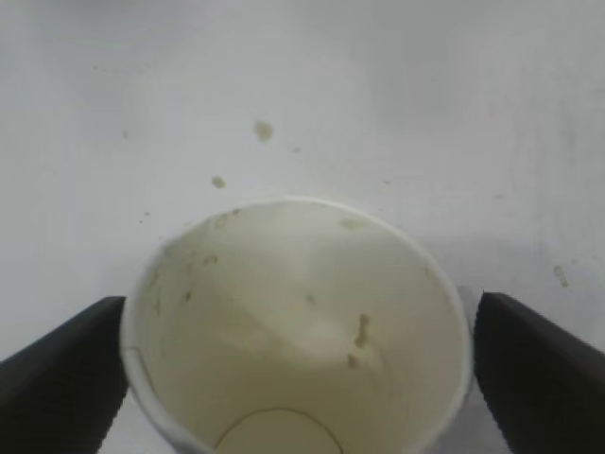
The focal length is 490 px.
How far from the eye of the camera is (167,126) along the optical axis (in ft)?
0.528

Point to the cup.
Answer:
(294, 323)

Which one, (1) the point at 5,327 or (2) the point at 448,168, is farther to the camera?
(1) the point at 5,327

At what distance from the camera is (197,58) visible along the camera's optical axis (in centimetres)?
14.7

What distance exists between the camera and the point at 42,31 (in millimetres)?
159

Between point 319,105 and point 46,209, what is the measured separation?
12.4cm

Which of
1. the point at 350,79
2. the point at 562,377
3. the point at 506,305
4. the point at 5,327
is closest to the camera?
the point at 562,377

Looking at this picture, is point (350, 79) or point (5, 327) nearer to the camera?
point (350, 79)

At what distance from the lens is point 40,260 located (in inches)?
8.35

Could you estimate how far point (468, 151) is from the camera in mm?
135

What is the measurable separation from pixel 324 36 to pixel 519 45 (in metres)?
0.050

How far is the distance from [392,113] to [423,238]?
40 mm

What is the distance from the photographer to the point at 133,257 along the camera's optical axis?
0.194 m

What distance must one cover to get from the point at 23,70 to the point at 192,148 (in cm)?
6.5

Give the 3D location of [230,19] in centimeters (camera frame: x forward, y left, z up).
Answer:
(13.8, 2.2, 5.5)

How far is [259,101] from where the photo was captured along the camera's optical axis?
14.7cm

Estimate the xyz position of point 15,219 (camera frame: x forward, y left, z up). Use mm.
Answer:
(205, 122, -3)

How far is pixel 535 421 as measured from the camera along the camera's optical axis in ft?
0.320
